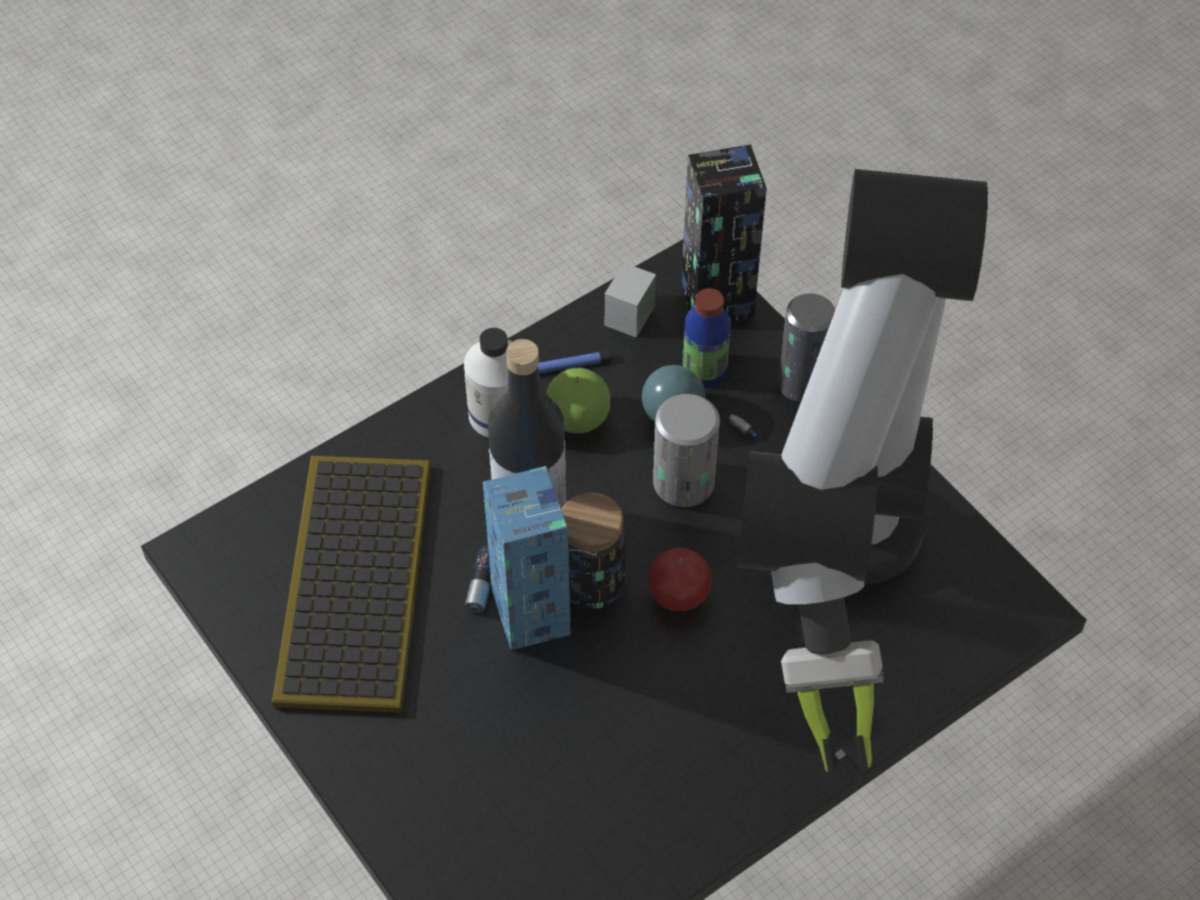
Measured from the camera, the bottle seen at x=707, y=338 is 2.21 m away.
Of the marker seen at x=575, y=362 and the box seen at x=528, y=557, the shallower in depth is the box.
The distance of the battery seen at x=479, y=582 from the bottle seen at x=707, y=338 is about 0.37 m.
The depth of the point at x=151, y=7 is 3.83 m.
